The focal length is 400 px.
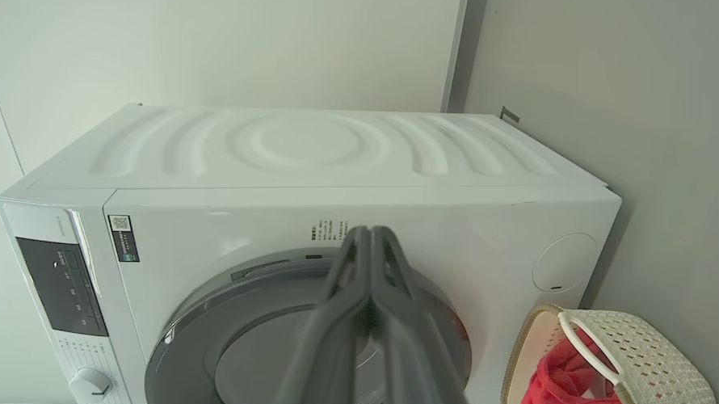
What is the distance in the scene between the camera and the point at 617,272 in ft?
1.919

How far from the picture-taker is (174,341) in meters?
0.481

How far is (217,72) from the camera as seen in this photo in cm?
93.8

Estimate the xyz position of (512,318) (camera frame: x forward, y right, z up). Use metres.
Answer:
(0.587, 0.227, -0.172)

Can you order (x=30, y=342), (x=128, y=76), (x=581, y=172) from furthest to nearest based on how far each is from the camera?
(x=30, y=342)
(x=128, y=76)
(x=581, y=172)

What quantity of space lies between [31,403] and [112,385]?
1.174 m

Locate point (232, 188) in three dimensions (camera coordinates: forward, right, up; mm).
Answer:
(515, -165, 19)

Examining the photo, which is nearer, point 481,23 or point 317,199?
point 317,199

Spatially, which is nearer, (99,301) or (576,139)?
(99,301)

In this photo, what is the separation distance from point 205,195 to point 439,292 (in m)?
0.329

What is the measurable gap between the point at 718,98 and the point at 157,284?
2.324ft

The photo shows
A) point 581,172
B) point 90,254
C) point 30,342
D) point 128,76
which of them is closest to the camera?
point 90,254

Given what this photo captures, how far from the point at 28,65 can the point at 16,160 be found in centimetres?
24.0

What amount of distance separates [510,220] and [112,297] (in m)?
0.514

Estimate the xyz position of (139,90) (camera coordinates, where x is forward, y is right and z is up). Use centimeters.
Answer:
(92.9, -51.0, 25.8)

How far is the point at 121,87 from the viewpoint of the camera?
921 millimetres

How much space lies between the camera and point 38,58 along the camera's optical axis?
87.0 cm

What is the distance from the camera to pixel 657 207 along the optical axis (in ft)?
1.749

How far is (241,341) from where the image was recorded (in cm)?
53.9

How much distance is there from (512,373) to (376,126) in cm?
47.1

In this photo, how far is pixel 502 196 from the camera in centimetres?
51.8

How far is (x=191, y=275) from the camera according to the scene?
19.39 inches

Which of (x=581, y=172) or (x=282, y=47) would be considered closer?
(x=581, y=172)
